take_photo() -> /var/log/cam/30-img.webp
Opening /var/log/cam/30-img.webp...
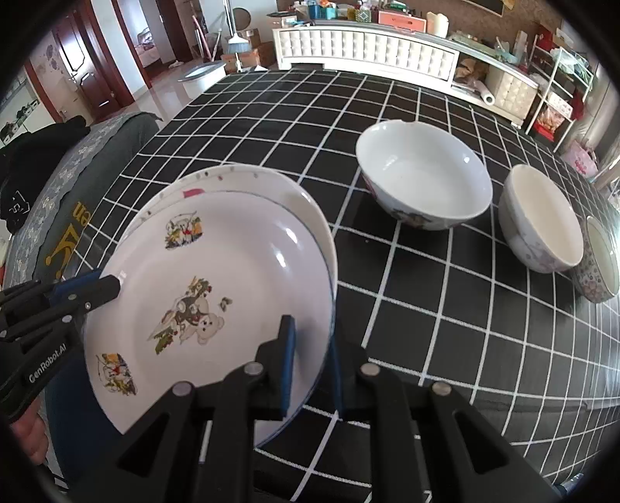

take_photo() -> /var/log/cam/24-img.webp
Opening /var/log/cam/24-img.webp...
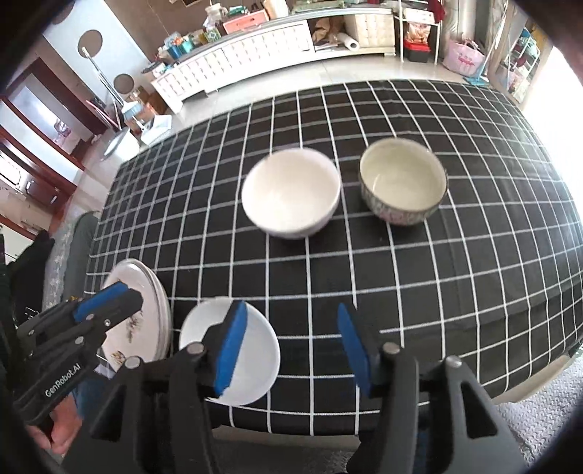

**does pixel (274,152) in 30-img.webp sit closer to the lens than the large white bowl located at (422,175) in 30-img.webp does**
no

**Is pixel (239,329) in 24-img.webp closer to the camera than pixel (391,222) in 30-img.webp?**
yes

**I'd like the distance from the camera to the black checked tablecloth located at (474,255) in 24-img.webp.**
roughly 21.5 cm

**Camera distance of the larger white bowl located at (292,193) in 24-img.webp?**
roughly 28.1 cm

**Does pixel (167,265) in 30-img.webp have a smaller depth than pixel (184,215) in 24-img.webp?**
yes

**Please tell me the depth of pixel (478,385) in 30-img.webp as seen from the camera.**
roughly 13.5 cm

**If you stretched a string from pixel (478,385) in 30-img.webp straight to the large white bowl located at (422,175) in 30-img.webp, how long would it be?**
roughly 19.1 cm

